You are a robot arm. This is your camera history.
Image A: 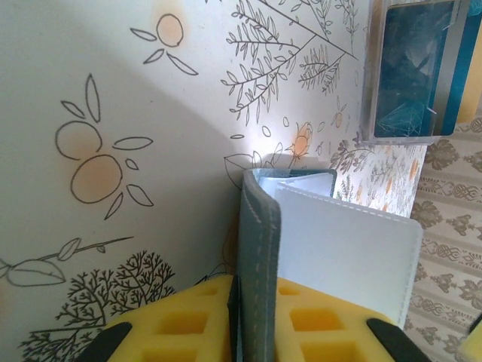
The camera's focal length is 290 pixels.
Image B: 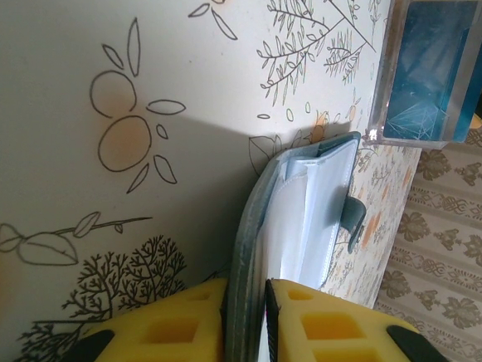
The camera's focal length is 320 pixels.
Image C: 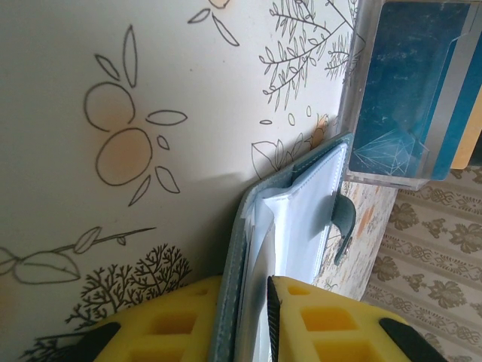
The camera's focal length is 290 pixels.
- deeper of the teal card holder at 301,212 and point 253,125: the teal card holder at 301,212
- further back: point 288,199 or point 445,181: point 445,181
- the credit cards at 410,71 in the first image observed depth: 0.195 m
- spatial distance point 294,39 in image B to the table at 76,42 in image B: 0.077 m
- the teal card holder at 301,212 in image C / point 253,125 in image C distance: 0.050 m
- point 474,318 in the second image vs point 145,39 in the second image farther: point 474,318 in the second image
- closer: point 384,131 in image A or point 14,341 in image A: point 14,341 in image A
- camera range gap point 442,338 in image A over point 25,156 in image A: 0.627 m
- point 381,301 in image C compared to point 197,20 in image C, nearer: point 197,20 in image C
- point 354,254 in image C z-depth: 0.363 m
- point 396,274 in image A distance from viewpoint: 0.122 m
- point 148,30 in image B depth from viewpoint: 0.062 m
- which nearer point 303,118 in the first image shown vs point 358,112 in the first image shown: point 303,118 in the first image shown
